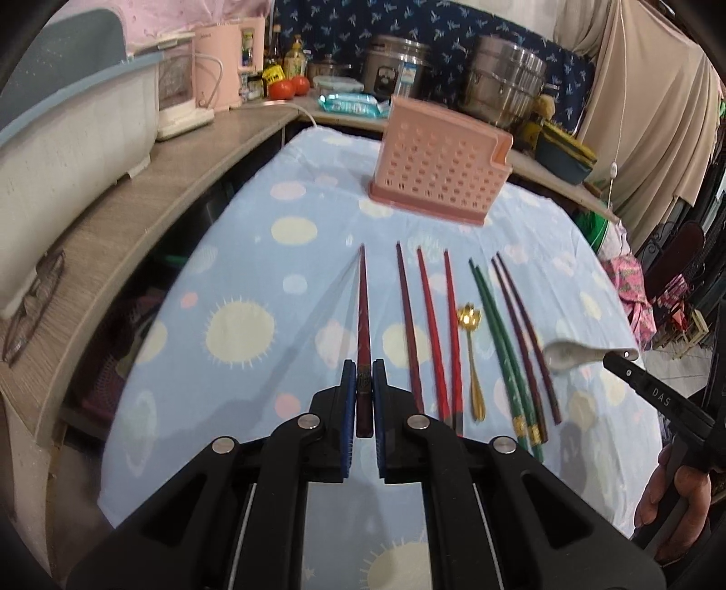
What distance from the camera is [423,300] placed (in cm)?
28.2

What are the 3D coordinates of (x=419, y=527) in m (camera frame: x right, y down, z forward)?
(0.040, 0.166, 0.145)

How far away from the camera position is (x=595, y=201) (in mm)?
702

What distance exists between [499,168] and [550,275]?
0.585ft

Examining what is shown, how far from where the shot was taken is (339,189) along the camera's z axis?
37.7 cm

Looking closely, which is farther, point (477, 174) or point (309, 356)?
point (477, 174)

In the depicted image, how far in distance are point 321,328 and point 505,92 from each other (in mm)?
910

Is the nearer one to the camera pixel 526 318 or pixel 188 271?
pixel 188 271

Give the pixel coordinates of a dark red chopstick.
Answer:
(363, 318)

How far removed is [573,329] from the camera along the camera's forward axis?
0.971 ft

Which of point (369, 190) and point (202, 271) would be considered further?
point (369, 190)

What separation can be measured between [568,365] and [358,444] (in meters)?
0.249

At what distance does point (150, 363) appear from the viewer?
184 mm

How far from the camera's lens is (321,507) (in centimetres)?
14.8

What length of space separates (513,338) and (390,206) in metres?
0.236

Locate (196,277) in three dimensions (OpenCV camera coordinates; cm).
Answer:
(-17.1, -1.8, 24.7)

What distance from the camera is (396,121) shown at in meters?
0.293

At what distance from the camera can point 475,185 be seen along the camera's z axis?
1.149 feet
